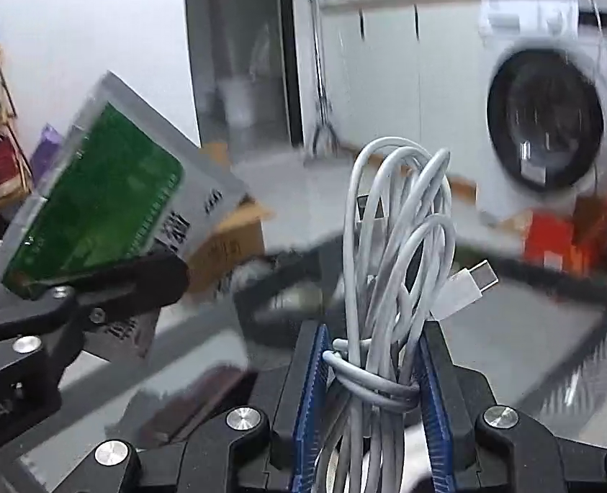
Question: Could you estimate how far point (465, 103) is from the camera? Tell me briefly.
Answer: Roughly 60.3 inches from the viewpoint.

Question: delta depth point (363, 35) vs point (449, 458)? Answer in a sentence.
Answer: Point (363, 35) is farther by 73.4 inches.

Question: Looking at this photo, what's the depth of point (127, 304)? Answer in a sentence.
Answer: I'd estimate 5.1 inches.

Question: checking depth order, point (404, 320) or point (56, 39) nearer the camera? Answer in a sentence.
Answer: Pretty sure it's point (404, 320).

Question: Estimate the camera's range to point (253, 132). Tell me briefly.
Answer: 95.2 inches, roughly.

